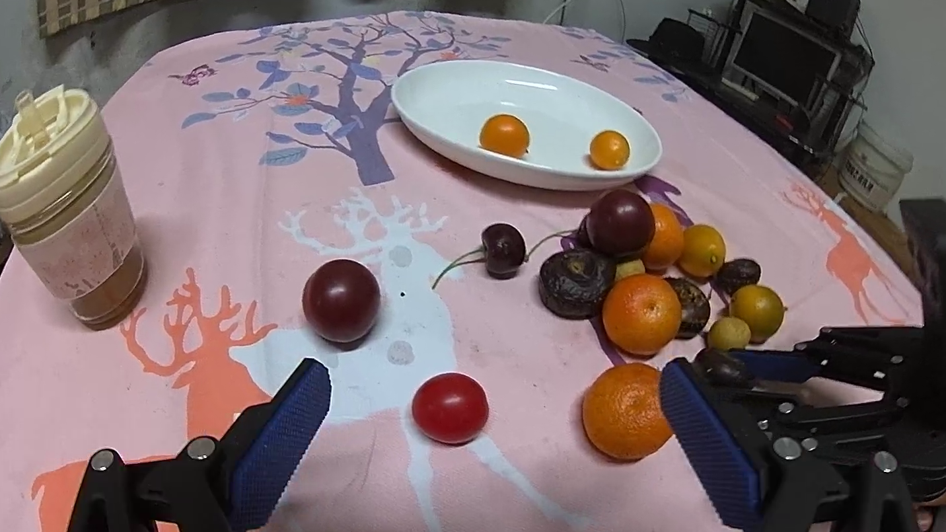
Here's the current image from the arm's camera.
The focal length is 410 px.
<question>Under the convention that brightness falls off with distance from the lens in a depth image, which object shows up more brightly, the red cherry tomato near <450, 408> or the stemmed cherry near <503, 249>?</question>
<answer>the red cherry tomato</answer>
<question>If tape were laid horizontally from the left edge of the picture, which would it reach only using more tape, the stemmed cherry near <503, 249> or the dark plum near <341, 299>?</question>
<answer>the stemmed cherry</answer>
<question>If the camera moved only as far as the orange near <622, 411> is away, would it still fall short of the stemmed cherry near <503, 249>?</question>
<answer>yes</answer>
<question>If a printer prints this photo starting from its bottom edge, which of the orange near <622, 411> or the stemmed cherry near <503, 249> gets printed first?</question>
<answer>the orange</answer>
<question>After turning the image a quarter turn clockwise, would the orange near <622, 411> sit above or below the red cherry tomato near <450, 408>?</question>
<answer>below</answer>
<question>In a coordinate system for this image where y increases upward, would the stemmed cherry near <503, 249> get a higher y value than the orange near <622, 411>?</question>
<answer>yes</answer>
